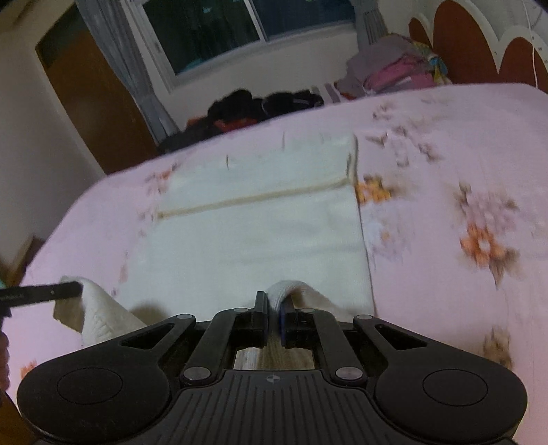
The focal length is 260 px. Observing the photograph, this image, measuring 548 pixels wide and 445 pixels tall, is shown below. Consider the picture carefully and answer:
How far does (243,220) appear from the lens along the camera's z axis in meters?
0.40

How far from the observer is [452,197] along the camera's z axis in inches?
11.70

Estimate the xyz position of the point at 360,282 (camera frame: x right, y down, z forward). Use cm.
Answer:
(9.3, 6.3, 26.0)

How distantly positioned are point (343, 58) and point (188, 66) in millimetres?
1276

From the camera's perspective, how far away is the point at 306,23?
157.1 cm

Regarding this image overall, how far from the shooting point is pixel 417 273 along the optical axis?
0.795ft

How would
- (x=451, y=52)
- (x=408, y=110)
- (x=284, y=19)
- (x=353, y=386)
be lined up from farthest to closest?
(x=284, y=19) → (x=451, y=52) → (x=408, y=110) → (x=353, y=386)

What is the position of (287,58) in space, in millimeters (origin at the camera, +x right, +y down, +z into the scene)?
(109, -1302, 1744)

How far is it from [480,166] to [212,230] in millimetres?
458

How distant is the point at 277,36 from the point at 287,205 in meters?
1.93

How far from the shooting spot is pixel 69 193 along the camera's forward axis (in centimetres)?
209.2

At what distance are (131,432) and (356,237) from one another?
0.30 metres

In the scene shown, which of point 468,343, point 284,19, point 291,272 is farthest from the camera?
point 284,19

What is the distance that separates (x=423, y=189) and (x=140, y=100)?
2238 mm

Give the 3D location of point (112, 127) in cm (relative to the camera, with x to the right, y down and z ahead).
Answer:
(-159.0, -96.1, 207.6)

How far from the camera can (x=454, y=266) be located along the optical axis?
22.9cm

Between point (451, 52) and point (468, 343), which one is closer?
point (468, 343)

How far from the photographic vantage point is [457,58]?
955mm

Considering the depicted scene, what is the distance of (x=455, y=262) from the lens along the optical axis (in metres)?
0.23

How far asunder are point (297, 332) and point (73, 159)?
3083mm

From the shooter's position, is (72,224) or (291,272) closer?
(291,272)

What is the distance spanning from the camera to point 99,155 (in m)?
2.27

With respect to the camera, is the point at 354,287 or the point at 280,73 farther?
the point at 280,73
